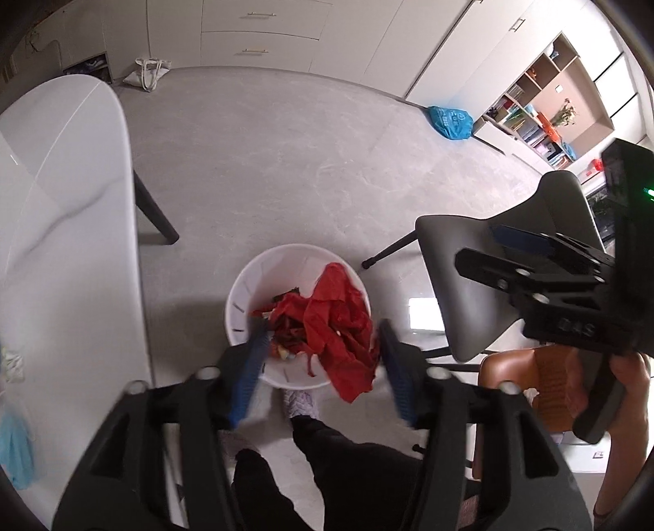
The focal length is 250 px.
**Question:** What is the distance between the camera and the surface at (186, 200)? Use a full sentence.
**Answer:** The z-distance from the camera to the surface at (186, 200) is 94.5 centimeters.

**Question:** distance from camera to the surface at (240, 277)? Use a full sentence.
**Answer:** The surface at (240, 277) appears at a camera distance of 39.7 centimeters.

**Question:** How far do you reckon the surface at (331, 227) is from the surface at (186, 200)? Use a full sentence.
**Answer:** The vector from the surface at (331, 227) to the surface at (186, 200) has a length of 65.0 centimeters.

